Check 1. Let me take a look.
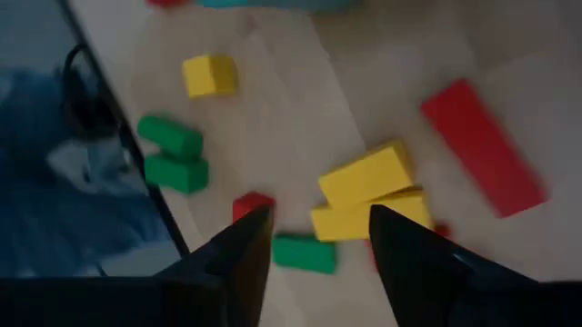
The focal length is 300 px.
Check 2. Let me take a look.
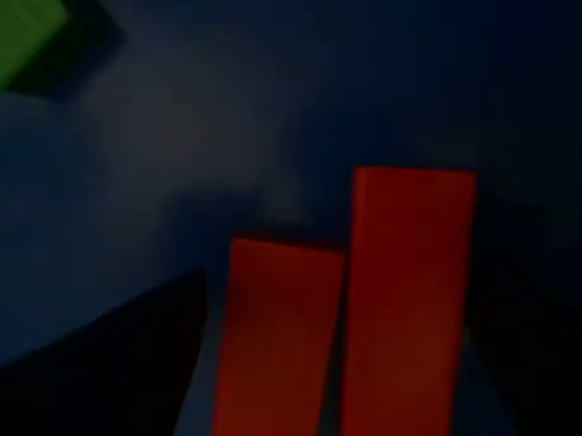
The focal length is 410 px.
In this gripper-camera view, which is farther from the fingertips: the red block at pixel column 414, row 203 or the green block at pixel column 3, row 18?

green block

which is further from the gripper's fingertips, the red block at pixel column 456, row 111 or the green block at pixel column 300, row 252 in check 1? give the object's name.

green block

